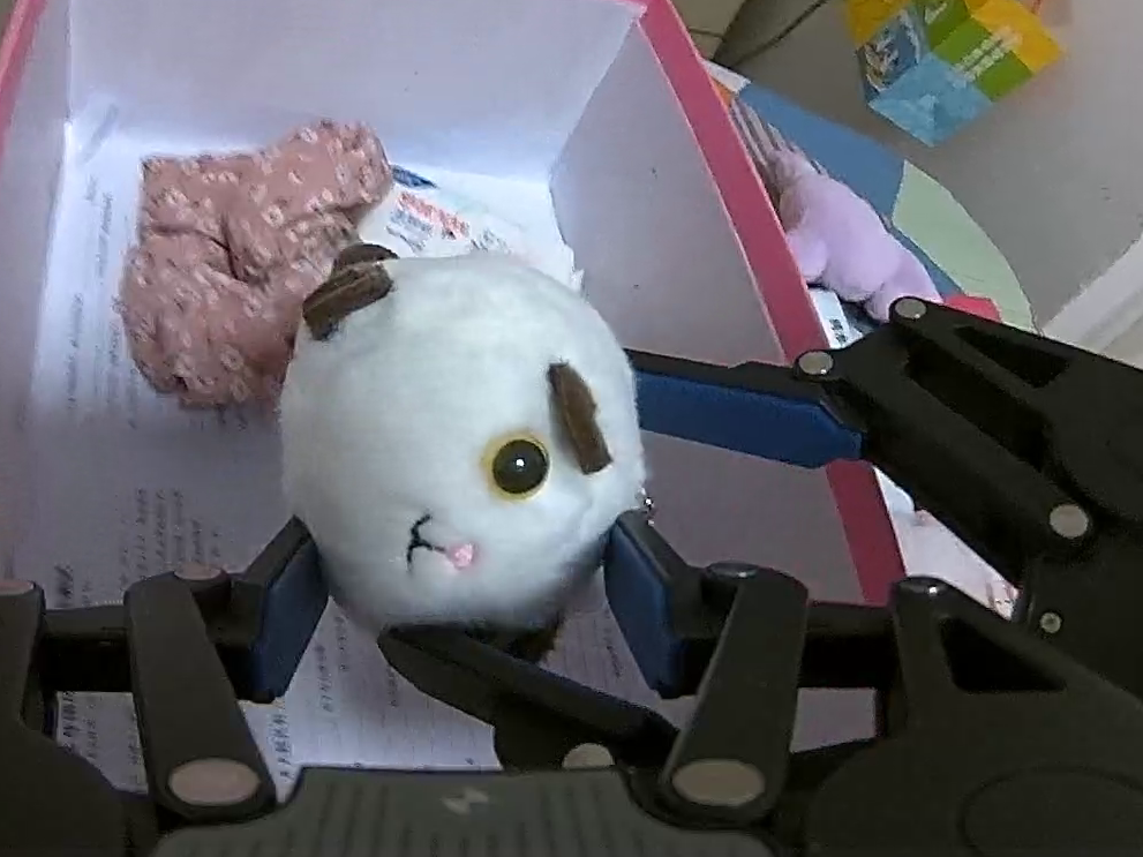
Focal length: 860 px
Q1. is the white plush toy seen at 460,404 thinner than 10 centimetres across
Yes or no?
A1. Yes.

Q2. Let me know the depth of the patchwork cloth seen at 235,237. Report lengths in cm.
A2. 24.5

Q3. Estimate, in the real 3D scene, the distance from the white plush toy seen at 460,404 to the patchwork cloth seen at 235,237. Report lengths in cm.
A3. 14.0

